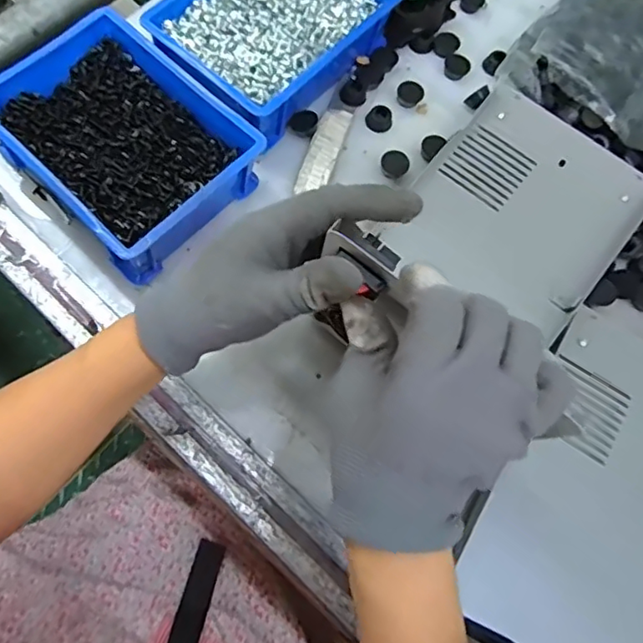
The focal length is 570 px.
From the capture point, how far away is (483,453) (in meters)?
0.26

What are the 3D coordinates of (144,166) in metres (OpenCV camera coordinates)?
(-0.149, -0.130, 0.457)

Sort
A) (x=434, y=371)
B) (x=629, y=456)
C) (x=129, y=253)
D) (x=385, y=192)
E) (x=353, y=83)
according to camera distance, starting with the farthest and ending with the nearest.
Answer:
(x=353, y=83)
(x=629, y=456)
(x=129, y=253)
(x=385, y=192)
(x=434, y=371)

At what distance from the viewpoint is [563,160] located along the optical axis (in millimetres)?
498

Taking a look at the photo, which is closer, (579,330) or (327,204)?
(327,204)

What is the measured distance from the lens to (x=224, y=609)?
20.28 inches

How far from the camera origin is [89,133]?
46.3cm

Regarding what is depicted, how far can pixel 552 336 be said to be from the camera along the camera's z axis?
45.4 centimetres

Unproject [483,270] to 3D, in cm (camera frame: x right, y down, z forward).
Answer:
(12.7, -4.2, 47.2)

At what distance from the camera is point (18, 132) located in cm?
42.6

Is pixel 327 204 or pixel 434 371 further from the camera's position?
pixel 327 204

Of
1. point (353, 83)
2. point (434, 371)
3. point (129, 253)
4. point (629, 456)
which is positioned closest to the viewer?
point (434, 371)

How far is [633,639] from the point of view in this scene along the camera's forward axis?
0.42 m

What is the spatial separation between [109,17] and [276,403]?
35.6 cm

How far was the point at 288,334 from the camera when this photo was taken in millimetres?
458

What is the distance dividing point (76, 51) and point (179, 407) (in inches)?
12.43

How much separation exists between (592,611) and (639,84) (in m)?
0.42

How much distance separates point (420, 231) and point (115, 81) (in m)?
0.29

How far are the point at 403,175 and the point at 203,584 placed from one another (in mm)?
395

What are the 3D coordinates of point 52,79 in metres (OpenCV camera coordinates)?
(-0.231, -0.208, 0.455)

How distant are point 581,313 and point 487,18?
1.058 feet

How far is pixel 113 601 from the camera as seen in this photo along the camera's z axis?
45.8 cm

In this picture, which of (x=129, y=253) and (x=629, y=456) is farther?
(x=629, y=456)
